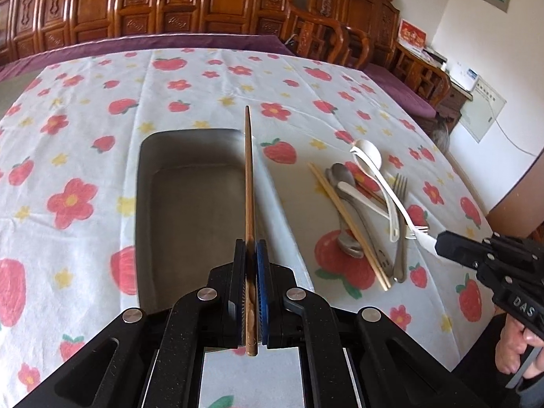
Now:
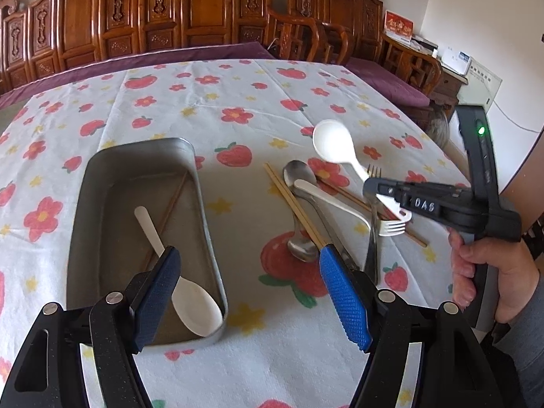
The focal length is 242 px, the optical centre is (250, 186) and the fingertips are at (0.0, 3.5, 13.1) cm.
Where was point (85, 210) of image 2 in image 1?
[139, 199]
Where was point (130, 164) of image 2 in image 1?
[182, 151]
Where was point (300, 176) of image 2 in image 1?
[343, 179]
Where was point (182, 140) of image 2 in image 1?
[240, 132]
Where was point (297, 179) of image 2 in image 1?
[341, 182]
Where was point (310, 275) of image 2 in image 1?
[356, 270]
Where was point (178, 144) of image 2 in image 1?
[236, 136]
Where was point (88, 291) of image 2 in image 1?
[146, 288]
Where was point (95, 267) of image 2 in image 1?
[148, 261]
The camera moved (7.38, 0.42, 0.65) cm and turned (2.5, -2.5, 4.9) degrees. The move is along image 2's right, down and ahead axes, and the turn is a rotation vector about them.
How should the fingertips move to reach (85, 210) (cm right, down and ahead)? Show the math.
In image 1: (139, 199)
Lens distortion: too large to triangulate
Depth: about 19.4 cm
Right of the camera: about -16.1 cm
Down from the camera: about 2.3 cm
Offset = (right, down, depth) - fingertips = (-16.1, 2.3, 19.4) - (0.0, 3.5, 13.1) = (-16.1, -1.2, 6.3) cm
Would closing now pinch that exact spot? no
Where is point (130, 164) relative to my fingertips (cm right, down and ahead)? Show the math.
In image 1: (182, 151)
Lens distortion: too large to triangulate
Depth: about 25.8 cm
Right of the camera: about -14.2 cm
Down from the camera: about -2.7 cm
Offset = (right, down, depth) - fingertips = (-14.2, -2.7, 25.8) - (0.0, 3.5, 13.1) = (-14.2, -6.2, 12.7) cm
Would closing now pinch that exact spot? no
